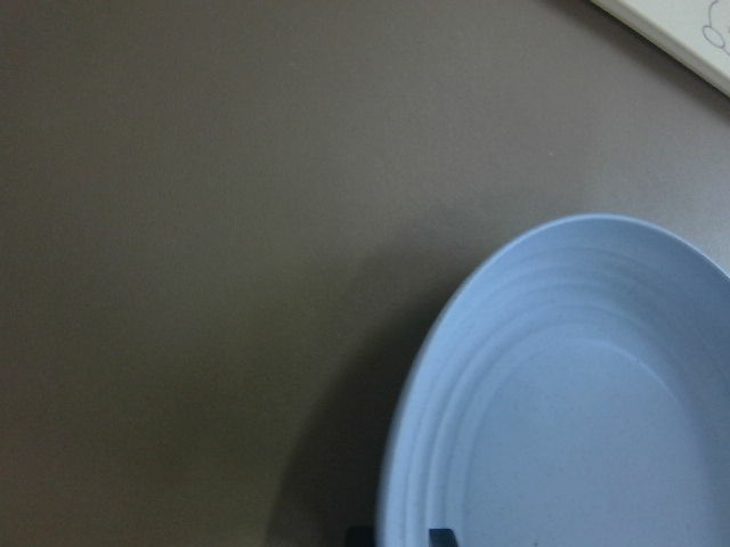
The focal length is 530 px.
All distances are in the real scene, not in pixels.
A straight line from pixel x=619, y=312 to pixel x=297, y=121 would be 0.150 m long.
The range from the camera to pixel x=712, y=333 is 0.227 m.
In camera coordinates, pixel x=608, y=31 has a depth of 0.276 m.
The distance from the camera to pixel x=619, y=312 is 0.218 m.
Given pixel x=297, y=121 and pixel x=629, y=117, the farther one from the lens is pixel x=629, y=117.
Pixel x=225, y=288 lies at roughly 0.166 m from the camera.
